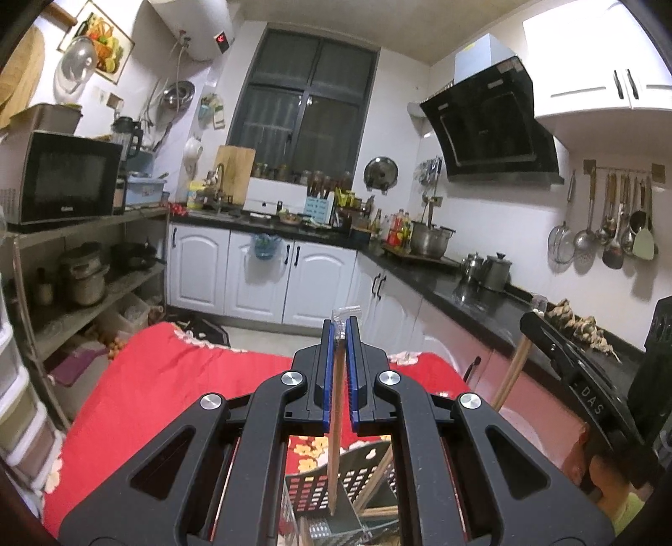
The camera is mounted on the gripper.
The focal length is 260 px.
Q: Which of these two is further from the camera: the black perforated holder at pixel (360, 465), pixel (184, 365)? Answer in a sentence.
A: Pixel (184, 365) is further.
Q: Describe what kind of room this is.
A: It is a kitchen with white cabinets and dark countertops.
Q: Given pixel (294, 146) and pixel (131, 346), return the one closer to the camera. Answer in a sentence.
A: I'd say pixel (131, 346).
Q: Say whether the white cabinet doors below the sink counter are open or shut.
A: The white cabinet doors below the counter are shut.
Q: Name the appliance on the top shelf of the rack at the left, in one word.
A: Microwave
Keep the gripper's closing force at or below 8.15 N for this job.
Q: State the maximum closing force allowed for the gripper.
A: 8.15 N
